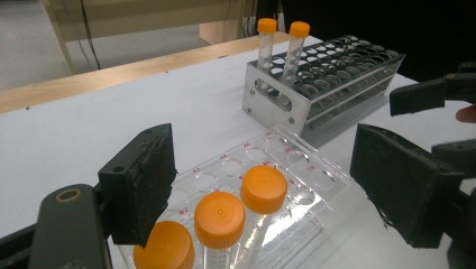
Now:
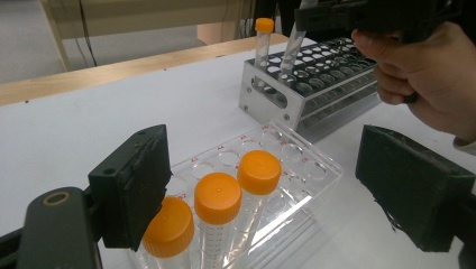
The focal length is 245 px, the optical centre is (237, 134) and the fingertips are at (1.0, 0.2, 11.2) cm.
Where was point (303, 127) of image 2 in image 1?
[309, 129]
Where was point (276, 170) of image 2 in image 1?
[282, 188]
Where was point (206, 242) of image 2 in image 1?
[208, 263]
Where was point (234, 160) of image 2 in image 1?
[237, 170]
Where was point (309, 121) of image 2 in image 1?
[314, 124]
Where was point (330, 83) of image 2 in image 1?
[336, 84]
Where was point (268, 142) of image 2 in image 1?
[273, 150]
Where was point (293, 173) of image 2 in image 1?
[299, 182]
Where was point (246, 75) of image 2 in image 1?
[249, 77]
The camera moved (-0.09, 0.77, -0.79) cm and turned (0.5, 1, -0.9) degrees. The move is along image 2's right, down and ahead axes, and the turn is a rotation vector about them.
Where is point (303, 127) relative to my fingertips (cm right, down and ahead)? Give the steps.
Same point in image 1: (309, 129)
Lens distortion: small
Corrected for the turn = (309, 129) rotated by (-0.5, -1, 0.9) degrees = (304, 132)
Parallax in y = 132 - 127 = 5 px, too small to triangulate
Depth: about 31.1 cm
Right of the camera = (x - centre x) * depth / focal length = (303 - 237) * 31.1 / 245 = 8.4 cm
Down from the camera = (y - centre y) * depth / focal length = (127 - 134) * 31.1 / 245 = -0.9 cm
From the fingertips = (right, down, depth) - fingertips = (8.4, -0.9, 31.1) - (1.0, 0.2, 11.2) = (7.4, -1.1, 19.9) cm
Between the fingers? no
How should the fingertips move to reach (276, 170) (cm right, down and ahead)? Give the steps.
Same point in image 1: (282, 188)
Lens distortion: small
Corrected for the turn = (282, 188) rotated by (-0.5, -1, 0.9) degrees = (277, 191)
Parallax in y = 191 - 170 = 21 px
Pixels from centre = 191 - 134 = 57 px
Depth = (focal length * move down - pixels from centre * move ahead) / parallax = (245 * 0.77 - 57 * (-0.79)) / 21 = (188.65 - (-45.03)) / 21 = 233.68 / 21 = 11.1 cm
Right of the camera = (x - centre x) * depth / focal length = (276 - 237) * 11.1 / 245 = 1.8 cm
Down from the camera = (y - centre y) * depth / focal length = (170 - 134) * 11.1 / 245 = 1.6 cm
From the fingertips = (right, down, depth) - fingertips = (1.8, 1.6, 11.1) - (1.0, 0.2, 11.2) = (0.8, 1.4, -0.1) cm
Between the fingers? maybe
